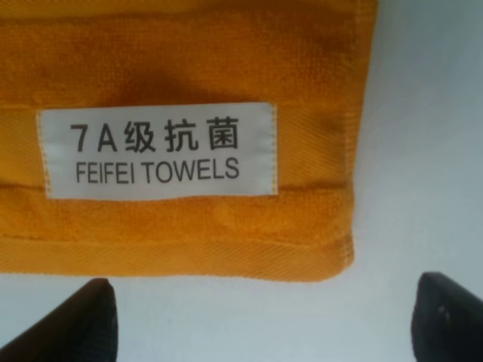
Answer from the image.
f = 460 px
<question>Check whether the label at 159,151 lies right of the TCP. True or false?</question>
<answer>False.</answer>
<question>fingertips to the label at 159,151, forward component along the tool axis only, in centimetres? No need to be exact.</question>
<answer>Around 4cm to go.</answer>
